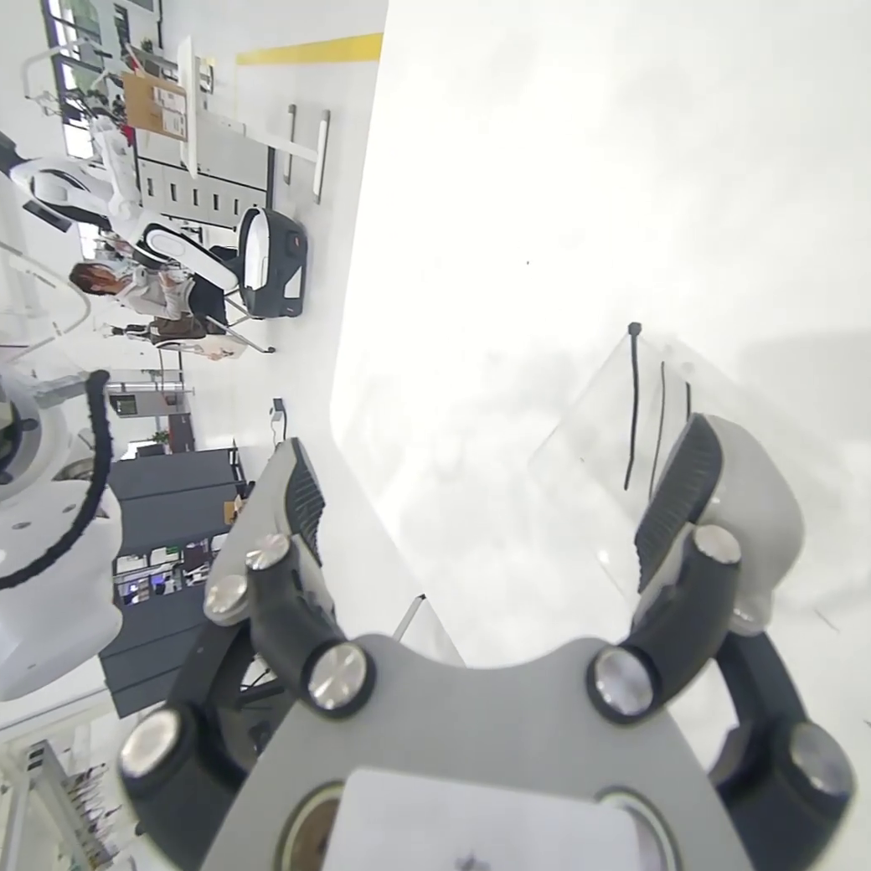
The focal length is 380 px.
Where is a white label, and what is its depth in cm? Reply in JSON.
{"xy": [401, 830], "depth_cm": 4.4}
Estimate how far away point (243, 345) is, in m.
3.19
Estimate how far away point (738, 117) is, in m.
0.16
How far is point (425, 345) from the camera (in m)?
0.35
